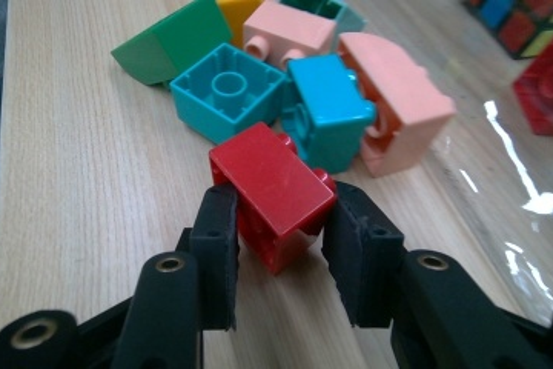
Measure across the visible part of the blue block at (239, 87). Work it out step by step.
Physical size: about 3.8 cm
Edge pixels: (189, 125), (268, 66)
Size in pixels = sqrt((268 - 189)^2 + (125 - 66)^2) = 99 px
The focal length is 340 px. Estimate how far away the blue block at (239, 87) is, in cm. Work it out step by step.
Distance = focal length * physical size / size in pixels = 340 * 3.8 / 99 = 13.1 cm
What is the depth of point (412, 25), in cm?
18.2
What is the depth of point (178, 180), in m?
0.129
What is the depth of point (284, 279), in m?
0.111
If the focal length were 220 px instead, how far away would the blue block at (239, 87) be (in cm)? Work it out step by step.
Distance = focal length * physical size / size in pixels = 220 * 3.8 / 99 = 8.4 cm
